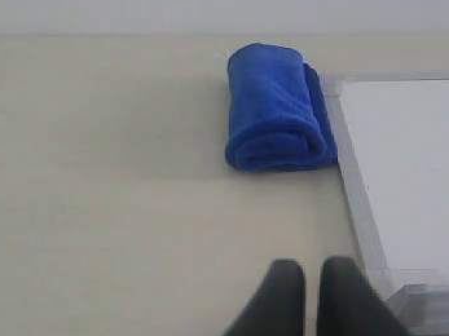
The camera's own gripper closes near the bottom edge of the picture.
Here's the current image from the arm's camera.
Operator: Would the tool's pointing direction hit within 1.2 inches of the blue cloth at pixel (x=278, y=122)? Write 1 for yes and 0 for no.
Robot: 0
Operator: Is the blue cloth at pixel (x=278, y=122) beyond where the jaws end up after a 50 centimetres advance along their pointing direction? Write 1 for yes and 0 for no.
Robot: 0
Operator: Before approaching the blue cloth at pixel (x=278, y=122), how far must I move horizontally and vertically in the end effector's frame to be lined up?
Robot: 1.1 inches left, 2.2 inches down
